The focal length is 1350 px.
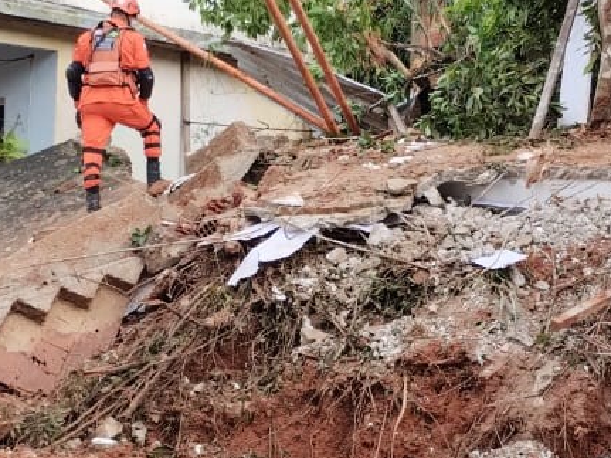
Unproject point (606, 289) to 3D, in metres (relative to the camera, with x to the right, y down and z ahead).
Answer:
(1.56, 0.32, 6.91)

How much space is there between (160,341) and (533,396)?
236 cm

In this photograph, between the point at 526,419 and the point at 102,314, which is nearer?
the point at 526,419

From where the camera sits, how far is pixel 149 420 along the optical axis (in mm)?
7317

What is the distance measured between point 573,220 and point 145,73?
3654 mm

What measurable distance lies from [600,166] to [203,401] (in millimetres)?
2735

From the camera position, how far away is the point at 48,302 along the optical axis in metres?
7.72

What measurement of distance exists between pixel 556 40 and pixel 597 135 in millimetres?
1327

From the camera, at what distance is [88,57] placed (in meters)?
9.76

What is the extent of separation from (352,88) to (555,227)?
7.03 m

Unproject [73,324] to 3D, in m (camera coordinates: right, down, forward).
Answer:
(-1.35, 0.56, 7.92)

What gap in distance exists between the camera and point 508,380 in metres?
6.56

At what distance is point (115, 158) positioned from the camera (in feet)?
32.1

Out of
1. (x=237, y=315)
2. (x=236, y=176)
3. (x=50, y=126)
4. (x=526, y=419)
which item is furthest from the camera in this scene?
(x=50, y=126)

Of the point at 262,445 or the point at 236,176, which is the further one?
the point at 236,176

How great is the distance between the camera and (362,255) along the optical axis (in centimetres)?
767

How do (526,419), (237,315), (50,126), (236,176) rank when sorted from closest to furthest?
(526,419) → (237,315) → (236,176) → (50,126)

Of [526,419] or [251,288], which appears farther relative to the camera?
[251,288]

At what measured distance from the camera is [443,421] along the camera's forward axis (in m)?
6.56

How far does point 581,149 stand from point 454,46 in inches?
118

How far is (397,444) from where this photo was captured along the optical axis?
257 inches

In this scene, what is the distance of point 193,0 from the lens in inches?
537

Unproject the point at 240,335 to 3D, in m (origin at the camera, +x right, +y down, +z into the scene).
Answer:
(-0.36, 0.60, 7.54)
